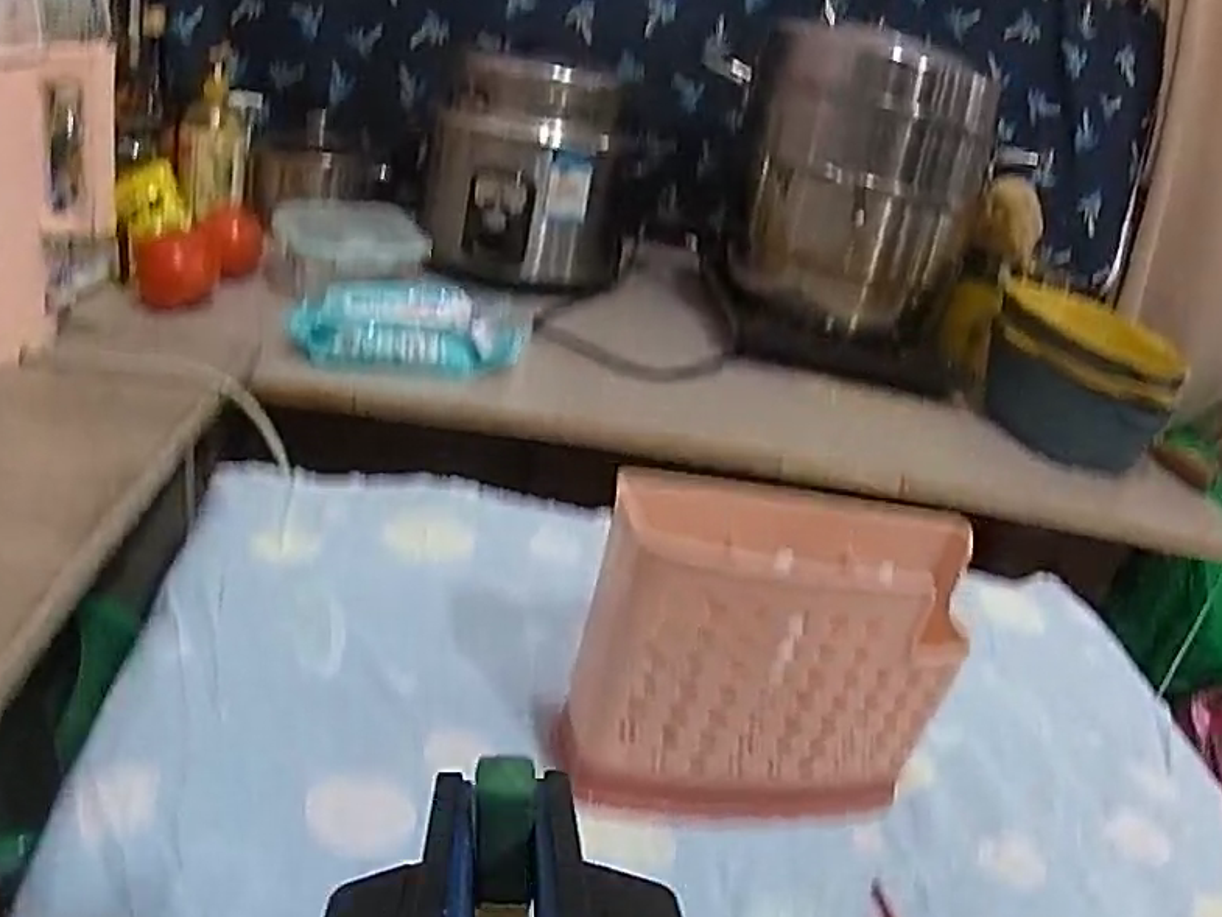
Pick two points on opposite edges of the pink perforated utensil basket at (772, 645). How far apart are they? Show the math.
Real span ~ 15.9 cm
Edges: (744, 814), (790, 491)
Span in the image = sqrt((790 - 744)**2 + (814 - 491)**2) = 326 px
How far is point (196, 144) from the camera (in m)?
1.036
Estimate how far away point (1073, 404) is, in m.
0.848
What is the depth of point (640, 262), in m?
1.269
